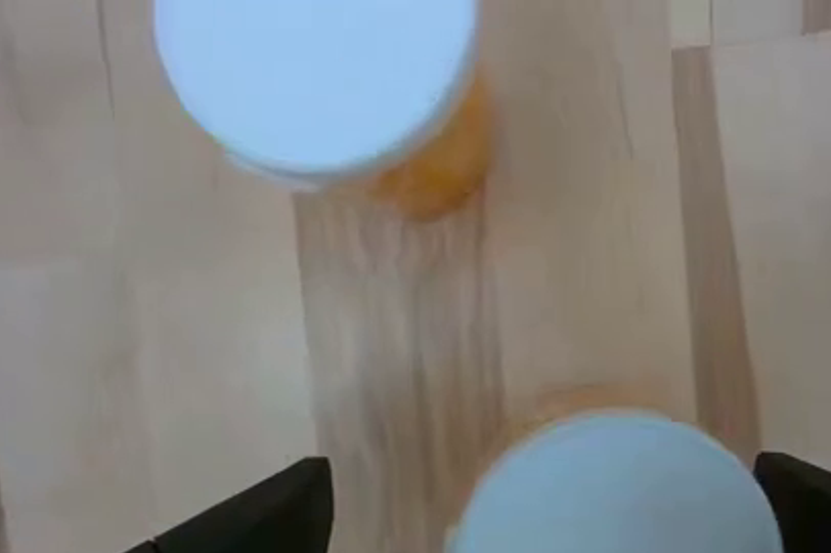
Q1. Distance of the white cap at (318, 78) from the lens, in m?
A1. Approximately 0.09 m.

Q2. vertical distance from gripper axis to the white cap at (318, 78) (tool frame), in m?
A2. 0.06 m up.

Q3. Which side of the fingers is the white cap at (318, 78) on, and how far over, in m?
A3. 0.03 m to the left.

